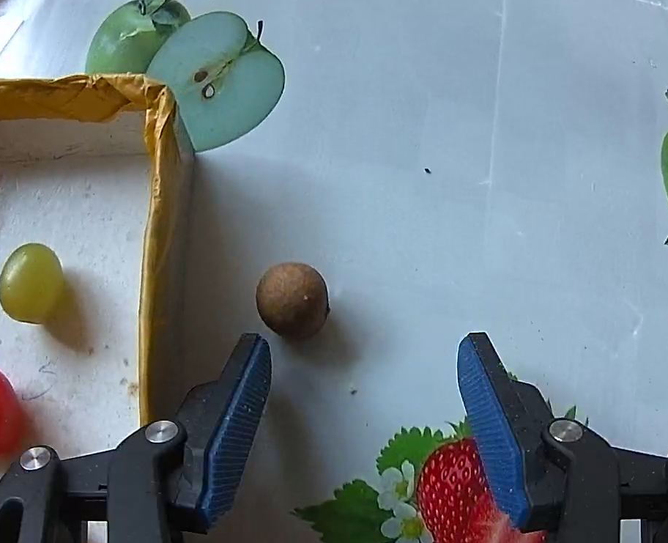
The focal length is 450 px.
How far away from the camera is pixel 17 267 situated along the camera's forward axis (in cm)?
11.6

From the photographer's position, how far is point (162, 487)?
0.07m

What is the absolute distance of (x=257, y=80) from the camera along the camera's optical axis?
153 mm

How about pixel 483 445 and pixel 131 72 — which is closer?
pixel 483 445

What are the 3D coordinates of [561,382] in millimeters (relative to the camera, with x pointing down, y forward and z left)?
(39, 136, -76)

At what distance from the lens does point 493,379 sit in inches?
3.80

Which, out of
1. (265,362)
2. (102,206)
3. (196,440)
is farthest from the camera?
(102,206)

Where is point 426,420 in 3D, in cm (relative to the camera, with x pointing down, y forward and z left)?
(4.7, 13.2, -2.8)

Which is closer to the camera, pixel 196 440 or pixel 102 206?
pixel 196 440

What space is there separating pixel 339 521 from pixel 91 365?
91 millimetres

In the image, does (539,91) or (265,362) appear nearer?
(265,362)

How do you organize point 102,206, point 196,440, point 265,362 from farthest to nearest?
point 102,206 → point 265,362 → point 196,440

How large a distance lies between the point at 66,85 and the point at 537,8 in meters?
0.19

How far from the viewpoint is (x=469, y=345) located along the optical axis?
0.372 feet

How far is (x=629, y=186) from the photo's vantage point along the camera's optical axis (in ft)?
0.49

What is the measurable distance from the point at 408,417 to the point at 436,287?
4.2cm

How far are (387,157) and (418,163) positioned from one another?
0.01 m

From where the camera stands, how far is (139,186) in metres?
0.14

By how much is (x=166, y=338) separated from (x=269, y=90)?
9.3 centimetres

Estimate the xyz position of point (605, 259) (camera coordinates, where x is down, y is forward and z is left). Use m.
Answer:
(-0.002, 0.146, -0.100)

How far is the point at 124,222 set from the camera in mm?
141

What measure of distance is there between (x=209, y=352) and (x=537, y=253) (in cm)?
11.4

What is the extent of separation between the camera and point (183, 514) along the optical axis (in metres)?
0.07
